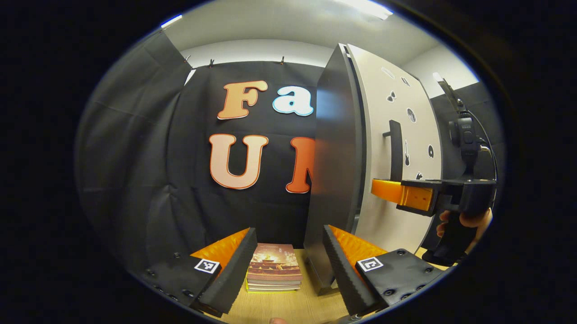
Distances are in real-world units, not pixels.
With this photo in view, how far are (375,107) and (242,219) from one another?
748 millimetres

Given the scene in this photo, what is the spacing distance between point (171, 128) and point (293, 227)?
0.947 metres

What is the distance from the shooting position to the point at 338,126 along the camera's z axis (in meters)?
0.346

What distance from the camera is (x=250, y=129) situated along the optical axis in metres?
0.687

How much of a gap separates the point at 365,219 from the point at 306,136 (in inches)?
21.63

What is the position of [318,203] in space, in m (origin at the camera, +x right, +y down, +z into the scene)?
(0.103, 0.144, 0.456)

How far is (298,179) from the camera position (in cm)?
66.3

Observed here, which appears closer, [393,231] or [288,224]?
[393,231]

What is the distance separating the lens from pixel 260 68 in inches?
29.17

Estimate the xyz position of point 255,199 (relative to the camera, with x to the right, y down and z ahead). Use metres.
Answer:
(-0.153, 0.186, 0.662)

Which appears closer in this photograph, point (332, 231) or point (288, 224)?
point (332, 231)

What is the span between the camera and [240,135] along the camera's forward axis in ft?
2.238

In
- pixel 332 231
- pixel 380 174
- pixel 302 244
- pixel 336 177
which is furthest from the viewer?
pixel 302 244

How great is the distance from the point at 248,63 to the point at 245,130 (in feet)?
1.997

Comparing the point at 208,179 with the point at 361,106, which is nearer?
the point at 361,106

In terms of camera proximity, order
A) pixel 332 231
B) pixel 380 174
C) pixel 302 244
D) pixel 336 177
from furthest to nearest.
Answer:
pixel 302 244
pixel 336 177
pixel 380 174
pixel 332 231

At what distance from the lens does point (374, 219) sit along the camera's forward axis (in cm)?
23.2

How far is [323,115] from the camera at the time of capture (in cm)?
48.4

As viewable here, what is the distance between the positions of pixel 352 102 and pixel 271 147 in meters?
0.474

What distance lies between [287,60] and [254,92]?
420 mm

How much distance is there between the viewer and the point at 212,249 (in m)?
0.089

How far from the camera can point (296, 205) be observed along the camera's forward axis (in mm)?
658

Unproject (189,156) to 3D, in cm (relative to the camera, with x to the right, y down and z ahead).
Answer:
(-53.8, -5.4, 65.8)
